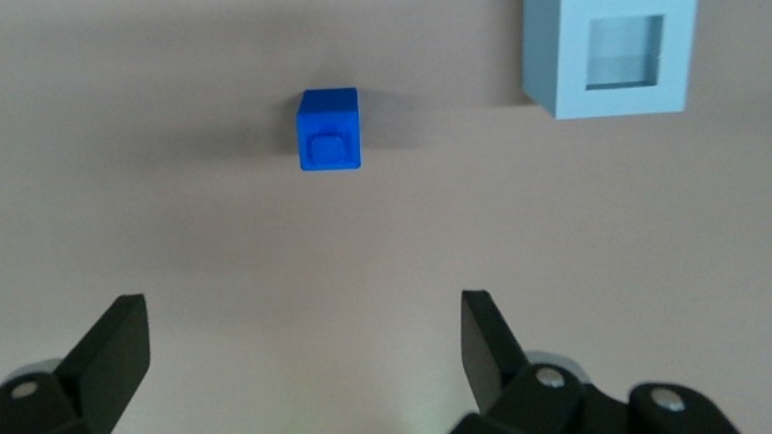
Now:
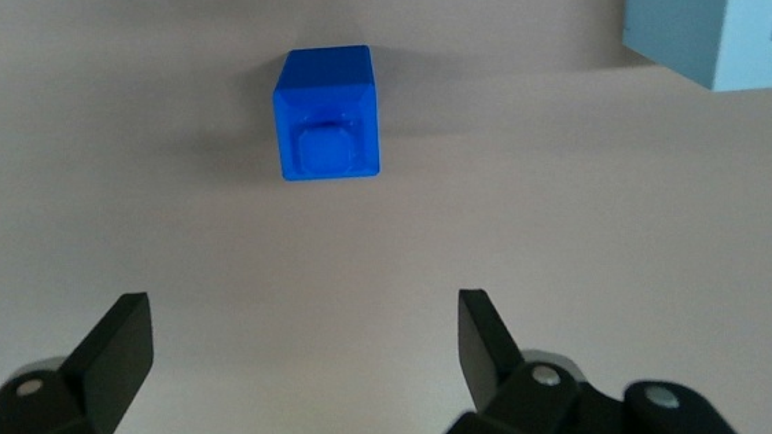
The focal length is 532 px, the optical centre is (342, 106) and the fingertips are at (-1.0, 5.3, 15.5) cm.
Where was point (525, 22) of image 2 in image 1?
[458, 75]
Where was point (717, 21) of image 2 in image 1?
[555, 77]
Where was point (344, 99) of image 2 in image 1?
[339, 120]
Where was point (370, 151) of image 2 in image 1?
[354, 152]
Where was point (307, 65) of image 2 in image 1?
[316, 99]
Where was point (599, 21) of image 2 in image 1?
[506, 75]
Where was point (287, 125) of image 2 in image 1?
[304, 134]
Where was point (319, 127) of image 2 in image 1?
[324, 136]
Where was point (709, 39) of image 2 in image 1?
[553, 88]
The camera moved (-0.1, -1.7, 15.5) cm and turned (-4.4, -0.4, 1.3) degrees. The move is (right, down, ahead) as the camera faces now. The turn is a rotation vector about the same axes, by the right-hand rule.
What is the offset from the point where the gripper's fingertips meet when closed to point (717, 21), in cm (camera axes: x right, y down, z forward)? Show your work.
Match in image 1: (555, 77)
Lens distortion: small
With the camera's turn undone = (555, 77) rotated by (4.4, 0.4, -1.3) degrees = (560, 31)
Parallax in x = 560 − 717 = -157 px
Pixels from centre = 560 − 342 = 218 px
Depth = (focal length × move right − pixels from centre × move ahead) ÷ parallax = (532 × (-0.1) − 218 × 15.5) ÷ (-157) = (-53.2 − 3379) ÷ (-157) = -3432.2 ÷ (-157) = 21.9 cm
Right of the camera ≈ 15.7 cm
Down from the camera ≈ -3.6 cm
Offset = (right, down, depth) − fingertips = (15.7, -3.6, 21.9) − (-1.0, 5.3, 15.5) = (16.7, -8.9, 6.4) cm
Would the fingertips close on that exact spot? no
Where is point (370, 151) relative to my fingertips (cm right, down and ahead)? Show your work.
Match in image 1: (354, 152)
Lens distortion: small
With the camera's turn undone = (354, 152) rotated by (4.4, 0.4, -1.3) degrees = (358, 111)
Parallax in y = 111 − 151 = -40 px
Pixels from centre = 111 − 106 = 5 px
Depth = (focal length × move down − pixels from centre × move ahead) ÷ parallax = (532 × (-1.7) − 5 × 15.5) ÷ (-40) = (-904.4 − 77.5) ÷ (-40) = -981.9 ÷ (-40) = 24.5 cm
Right of the camera = (x − centre x) × depth ÷ focal length = (370 − 342) × 24.5 ÷ 532 = 1.3 cm
Down from the camera = (y − centre y) × depth ÷ focal length = (151 − 106) × 24.5 ÷ 532 = 2.1 cm
Offset = (right, down, depth) − fingertips = (1.3, 2.1, 24.5) − (-1.0, 5.3, 15.5) = (2.3, -3.2, 9.0) cm
Would the fingertips close on that exact spot? no
